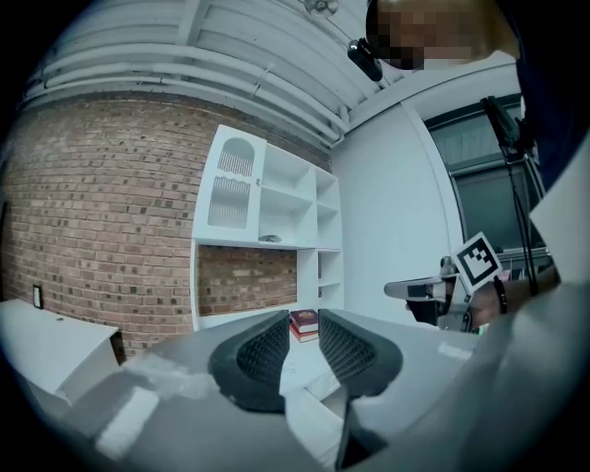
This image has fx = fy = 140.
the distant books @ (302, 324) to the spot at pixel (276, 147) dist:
107.3cm
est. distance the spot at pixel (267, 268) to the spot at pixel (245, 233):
45.1cm
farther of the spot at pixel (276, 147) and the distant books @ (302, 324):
the spot at pixel (276, 147)
